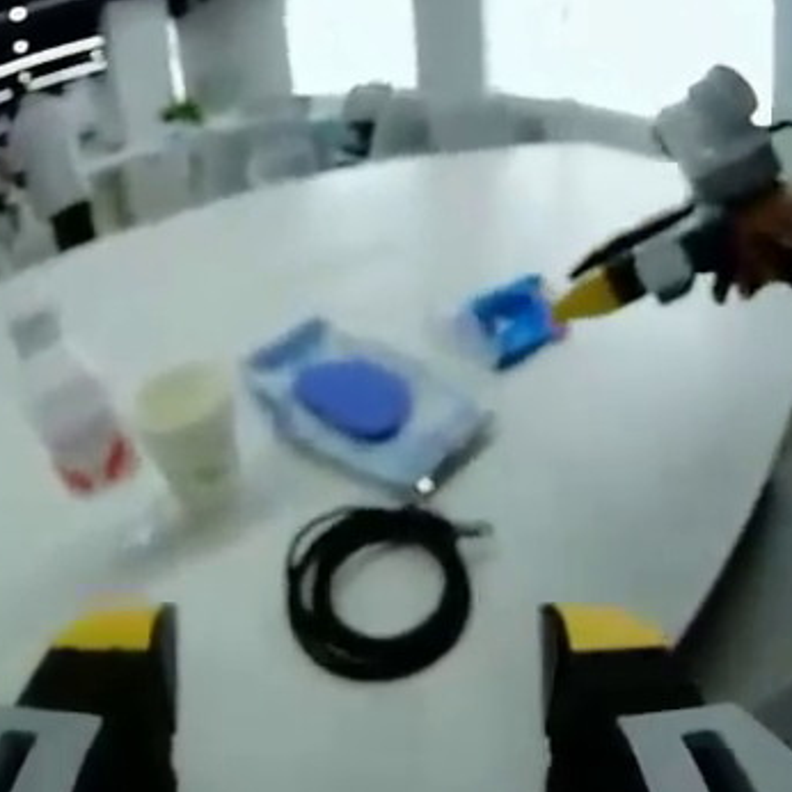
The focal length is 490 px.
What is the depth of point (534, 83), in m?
2.251
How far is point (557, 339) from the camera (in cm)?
47.1
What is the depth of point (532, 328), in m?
0.465
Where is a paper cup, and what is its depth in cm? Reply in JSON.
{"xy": [186, 406], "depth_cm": 28.9}
